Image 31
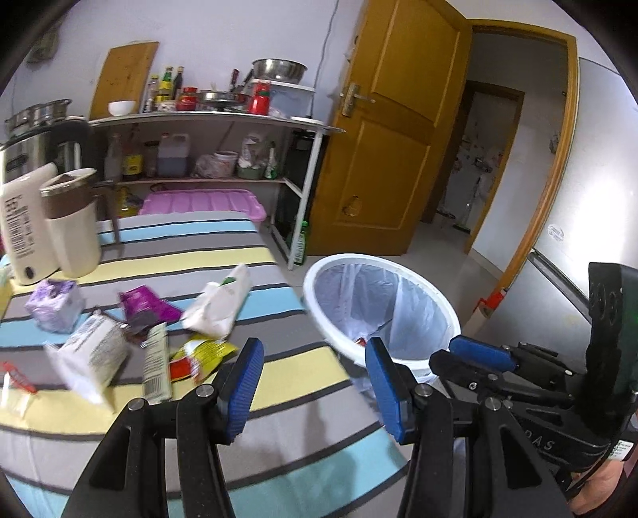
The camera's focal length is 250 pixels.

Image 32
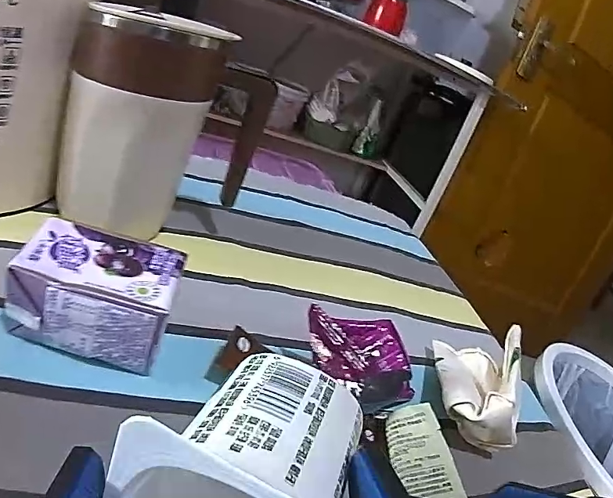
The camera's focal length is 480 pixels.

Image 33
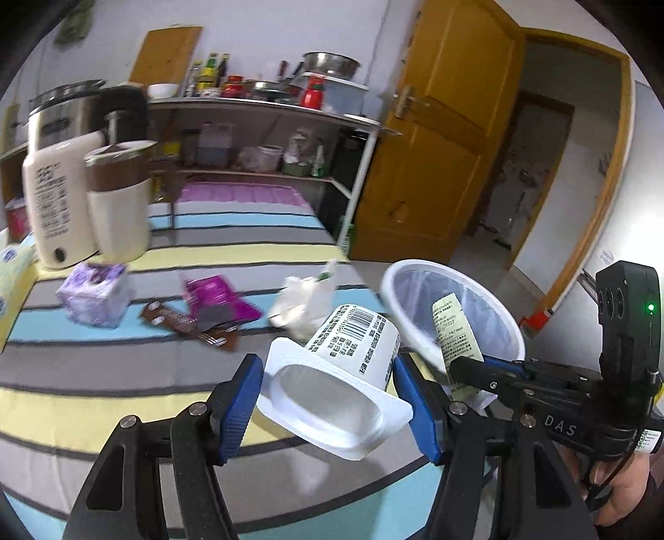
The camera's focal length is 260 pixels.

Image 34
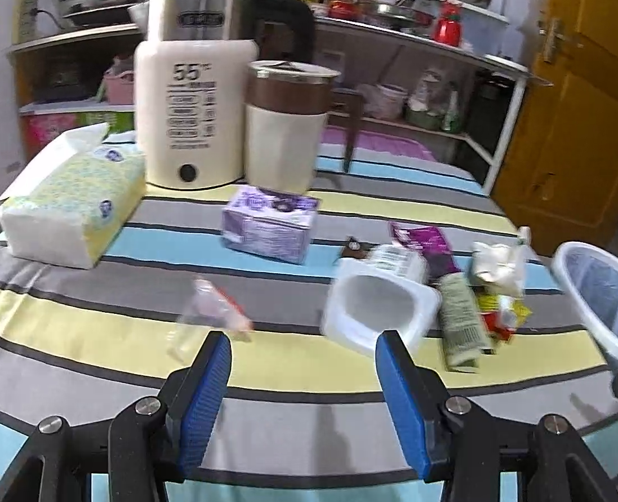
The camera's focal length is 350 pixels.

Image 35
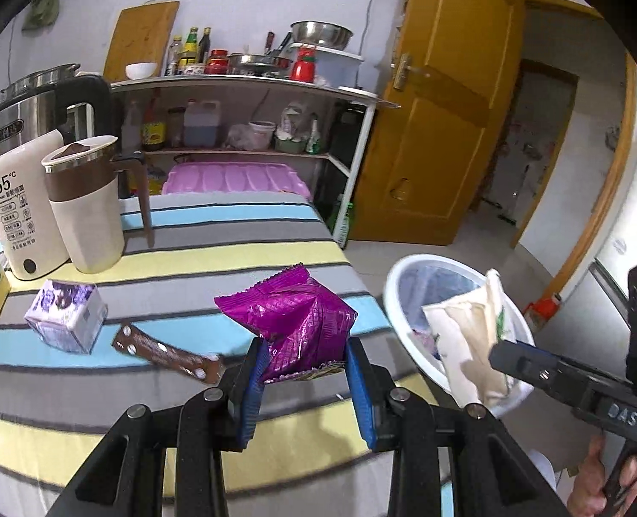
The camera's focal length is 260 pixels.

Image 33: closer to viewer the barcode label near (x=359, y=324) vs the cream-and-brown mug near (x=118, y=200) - The barcode label
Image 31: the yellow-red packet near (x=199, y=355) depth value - 17.6 centimeters
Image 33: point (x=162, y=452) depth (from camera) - 5.7 centimeters
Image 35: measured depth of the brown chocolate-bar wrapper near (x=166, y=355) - 16.3 centimeters
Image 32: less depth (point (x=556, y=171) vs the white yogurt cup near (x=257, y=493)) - The white yogurt cup near (x=257, y=493)
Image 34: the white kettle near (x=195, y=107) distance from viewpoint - 31.2 centimeters
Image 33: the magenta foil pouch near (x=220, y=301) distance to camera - 19.2 centimeters
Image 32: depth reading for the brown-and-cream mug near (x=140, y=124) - 24.2 centimeters
